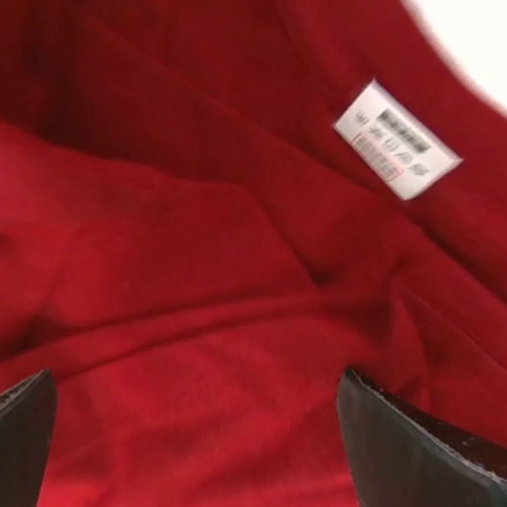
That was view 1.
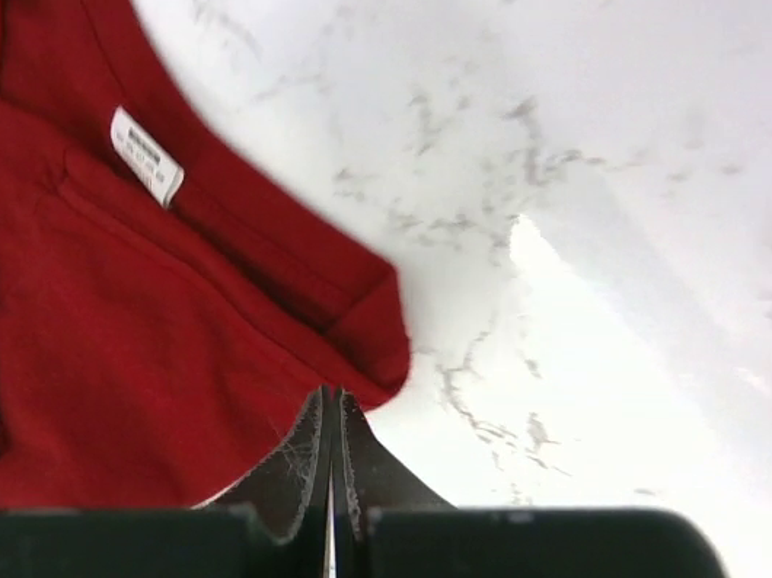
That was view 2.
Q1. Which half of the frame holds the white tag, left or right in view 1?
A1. right

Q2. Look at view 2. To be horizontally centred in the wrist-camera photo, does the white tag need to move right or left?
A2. right

